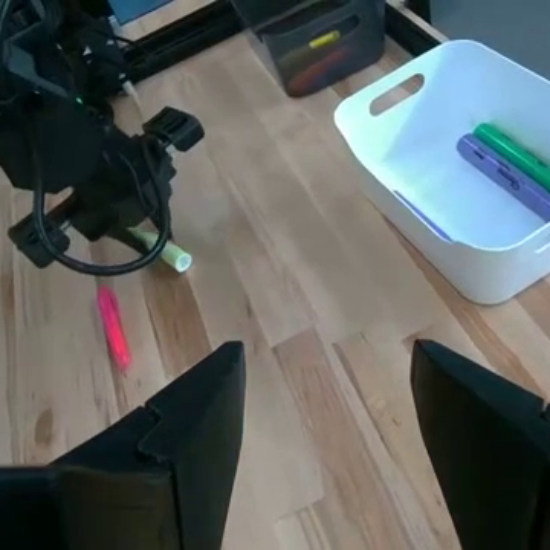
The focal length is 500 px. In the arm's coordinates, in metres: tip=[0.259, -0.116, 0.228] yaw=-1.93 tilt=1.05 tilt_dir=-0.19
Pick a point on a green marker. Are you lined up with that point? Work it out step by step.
Green marker: pixel (547, 176)
Spot straight below the gripper: (419, 543)
Error right in the image: about 0.139 m
Error up in the image: about 0.242 m
Image right, in the arm's axes = (cos(yaw), sin(yaw)) = (cos(-1.93), sin(-1.93)) = (-0.352, -0.936)
Image up, in the arm's axes = (-sin(yaw), cos(yaw)) = (0.936, -0.352)
Move = error right * image right + error up * image up = 0.139 * (-0.352, -0.936) + 0.242 * (0.936, -0.352) = (0.178, -0.215) m
New position = tip + move = (0.259, -0.116) + (0.178, -0.215) = (0.437, -0.331) m
Length of the move = sqrt(0.178^2 + (-0.215)^2) = 0.279 m
Lined up (within 0.02 m)? 0.279 >= 0.02, so no
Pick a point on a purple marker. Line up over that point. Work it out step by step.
Purple marker: pixel (477, 152)
Spot straight below the gripper: (419, 543)
Error right in the image: about 0.096 m
Error up in the image: about 0.289 m
Image right, in the arm's axes = (cos(yaw), sin(yaw)) = (cos(-1.93), sin(-1.93)) = (-0.352, -0.936)
Image up, in the arm's axes = (-sin(yaw), cos(yaw)) = (0.936, -0.352)
Move = error right * image right + error up * image up = 0.096 * (-0.352, -0.936) + 0.289 * (0.936, -0.352) = (0.237, -0.192) m
New position = tip + move = (0.259, -0.116) + (0.237, -0.192) = (0.496, -0.308) m
Length of the move = sqrt(0.237^2 + (-0.192)^2) = 0.305 m
Lined up before the move (within 0.02 m)? 0.305 >= 0.02, so no
